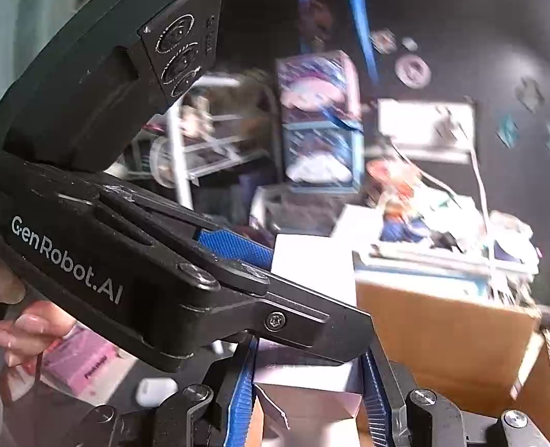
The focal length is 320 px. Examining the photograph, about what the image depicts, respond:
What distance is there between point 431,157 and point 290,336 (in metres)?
0.436

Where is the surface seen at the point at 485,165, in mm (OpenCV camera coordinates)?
(306, -94, 387)

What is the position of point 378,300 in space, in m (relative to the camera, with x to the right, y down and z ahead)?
(0.075, 0.055, 0.216)

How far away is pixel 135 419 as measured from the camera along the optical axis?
6.9 cm

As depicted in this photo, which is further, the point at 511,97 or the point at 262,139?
the point at 262,139

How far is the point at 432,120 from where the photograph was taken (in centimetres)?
41.0

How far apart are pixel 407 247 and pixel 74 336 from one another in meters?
0.487

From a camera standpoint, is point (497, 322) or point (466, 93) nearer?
point (497, 322)

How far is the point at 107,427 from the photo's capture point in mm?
62

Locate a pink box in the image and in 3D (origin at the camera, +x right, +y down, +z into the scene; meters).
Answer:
(84,362), at (-0.270, 0.182, 0.351)

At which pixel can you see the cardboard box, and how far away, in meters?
(449, 330), 0.190 meters

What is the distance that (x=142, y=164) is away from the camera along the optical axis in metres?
0.376

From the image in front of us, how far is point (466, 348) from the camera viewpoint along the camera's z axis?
0.602 ft

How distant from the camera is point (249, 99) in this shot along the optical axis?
455 mm

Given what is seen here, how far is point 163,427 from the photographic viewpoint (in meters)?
0.063

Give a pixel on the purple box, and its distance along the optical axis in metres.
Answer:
(311,438), 0.102 metres

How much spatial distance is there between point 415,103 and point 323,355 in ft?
1.417

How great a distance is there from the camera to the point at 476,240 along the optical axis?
303 millimetres

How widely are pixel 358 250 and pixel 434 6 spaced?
37.5 centimetres

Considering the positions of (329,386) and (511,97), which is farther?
(511,97)
